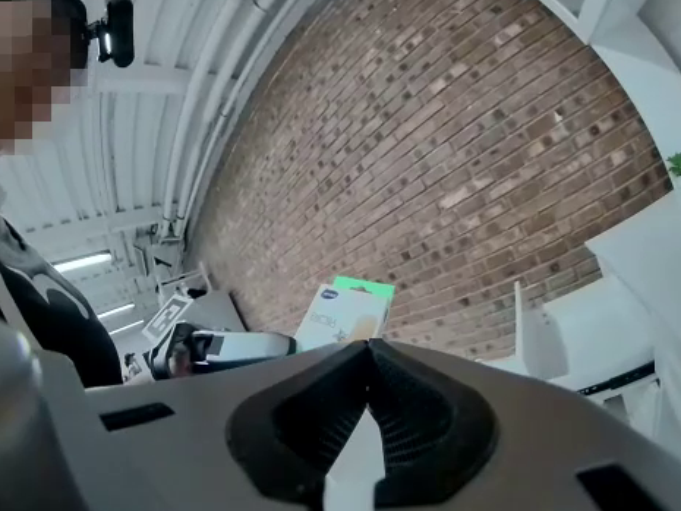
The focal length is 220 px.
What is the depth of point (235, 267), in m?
2.043
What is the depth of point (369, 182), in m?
1.029
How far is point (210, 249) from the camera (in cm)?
239.6
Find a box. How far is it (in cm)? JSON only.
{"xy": [339, 315], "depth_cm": 19.2}
